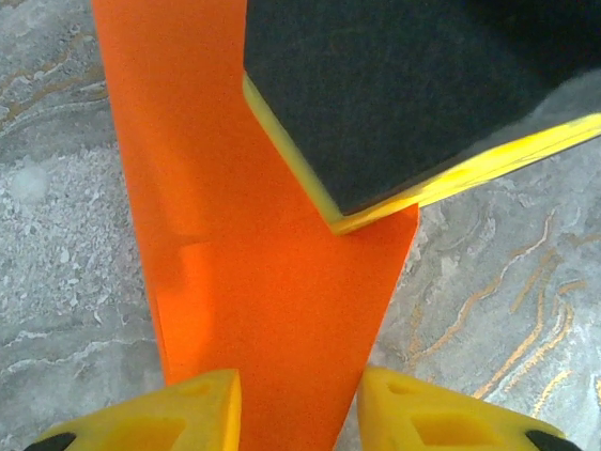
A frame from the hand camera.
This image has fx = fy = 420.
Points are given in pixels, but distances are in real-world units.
Prompt: I want to know how far the point at (421, 408) is from the point at (473, 255). Reply in plain English.
Response: The actual distance between the point at (421, 408) and the point at (473, 255) is close to 0.062 meters.

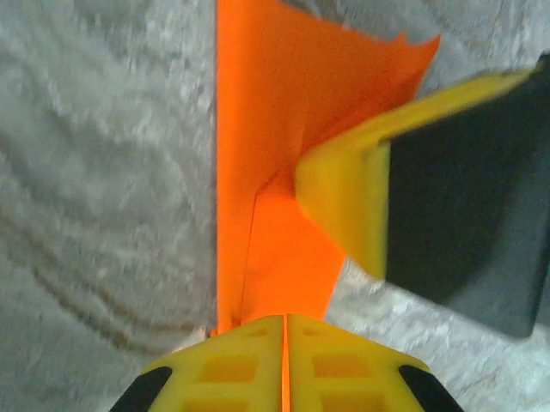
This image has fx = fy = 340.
Prompt: I want to know how far the point at (265, 188) is from the point at (398, 133). Reply in plain English.
Response: The actual distance between the point at (265, 188) and the point at (398, 133) is close to 0.045 meters.

